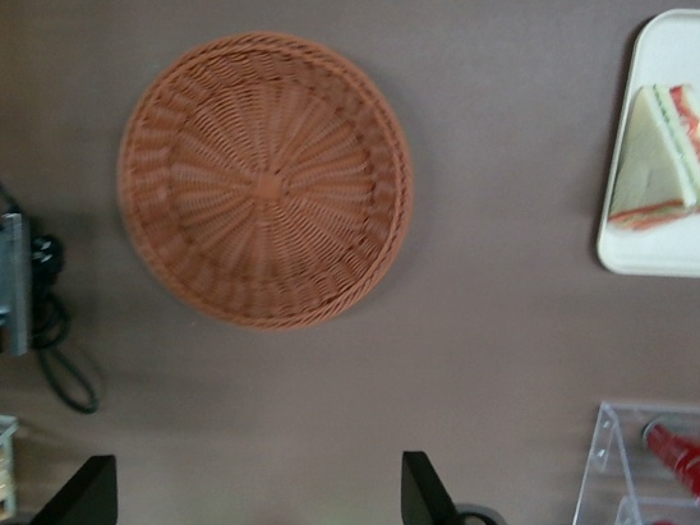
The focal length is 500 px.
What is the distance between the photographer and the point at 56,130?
1.722 feet

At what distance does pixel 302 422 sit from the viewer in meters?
0.625

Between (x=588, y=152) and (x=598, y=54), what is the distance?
9.7 centimetres

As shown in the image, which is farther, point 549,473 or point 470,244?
point 549,473

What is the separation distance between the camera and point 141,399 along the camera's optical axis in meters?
0.616

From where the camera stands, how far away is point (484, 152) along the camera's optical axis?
533 millimetres

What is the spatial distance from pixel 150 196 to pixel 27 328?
0.641 ft

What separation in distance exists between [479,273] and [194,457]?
0.432 metres

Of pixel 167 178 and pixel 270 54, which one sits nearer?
pixel 270 54

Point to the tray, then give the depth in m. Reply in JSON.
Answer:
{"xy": [686, 248], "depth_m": 0.561}

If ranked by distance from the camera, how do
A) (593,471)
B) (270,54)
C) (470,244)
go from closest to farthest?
(270,54) → (470,244) → (593,471)

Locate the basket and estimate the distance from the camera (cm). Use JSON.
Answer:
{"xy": [263, 178], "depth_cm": 52.9}

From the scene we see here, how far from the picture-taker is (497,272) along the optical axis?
22.45 inches

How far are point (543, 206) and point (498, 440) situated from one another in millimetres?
298

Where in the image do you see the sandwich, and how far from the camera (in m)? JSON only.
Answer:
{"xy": [666, 159], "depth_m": 0.471}

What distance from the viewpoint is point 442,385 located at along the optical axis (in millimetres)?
610

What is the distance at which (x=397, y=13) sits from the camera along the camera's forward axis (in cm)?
49.4

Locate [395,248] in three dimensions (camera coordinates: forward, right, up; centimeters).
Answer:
(50.2, 4.5, 1.4)

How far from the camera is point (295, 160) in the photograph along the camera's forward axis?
523 millimetres

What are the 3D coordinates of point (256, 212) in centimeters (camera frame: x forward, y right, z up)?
(54.0, -10.3, 5.5)
